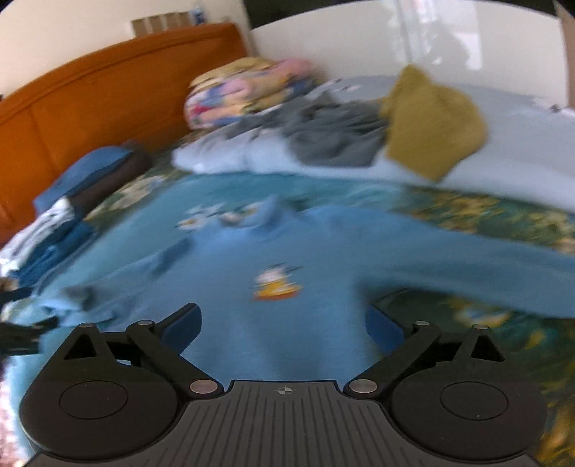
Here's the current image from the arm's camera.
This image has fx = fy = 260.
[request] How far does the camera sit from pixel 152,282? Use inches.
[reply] 13.2
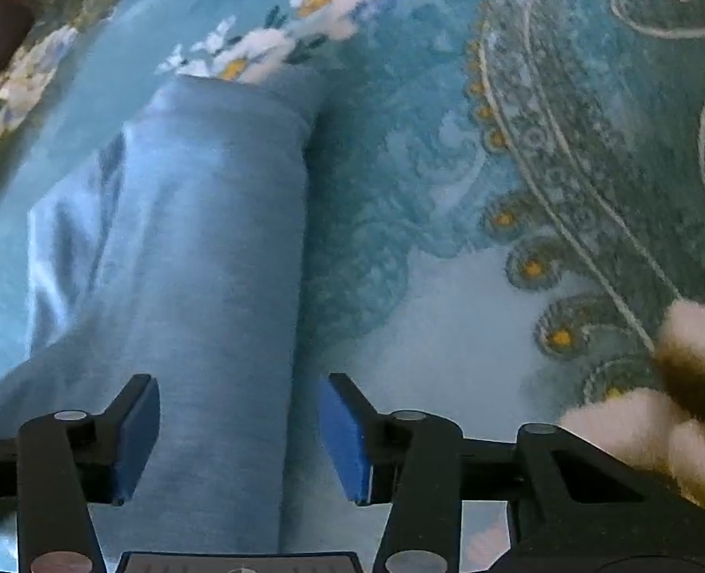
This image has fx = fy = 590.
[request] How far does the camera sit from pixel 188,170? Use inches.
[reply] 9.2
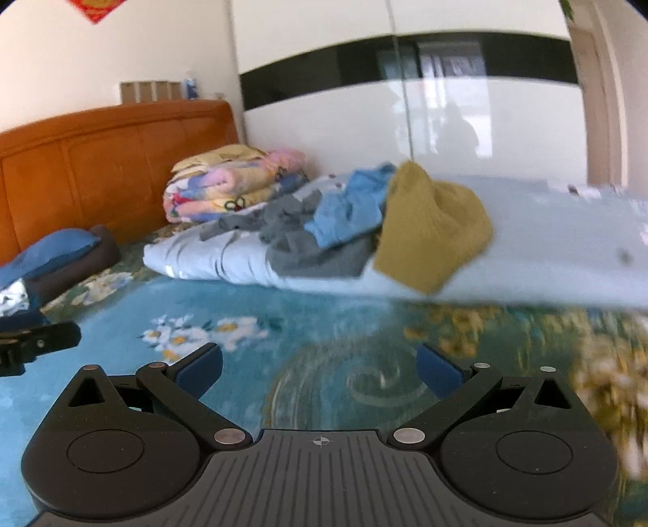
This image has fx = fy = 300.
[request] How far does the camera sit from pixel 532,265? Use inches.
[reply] 12.6
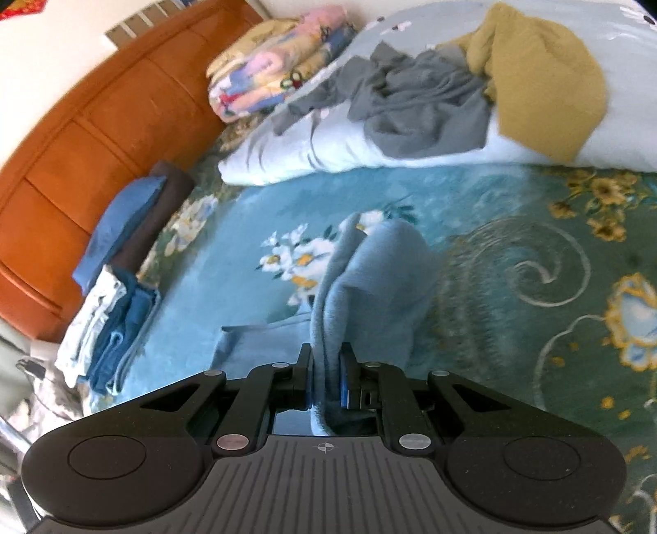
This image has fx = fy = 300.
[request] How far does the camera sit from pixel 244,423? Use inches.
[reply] 2.5
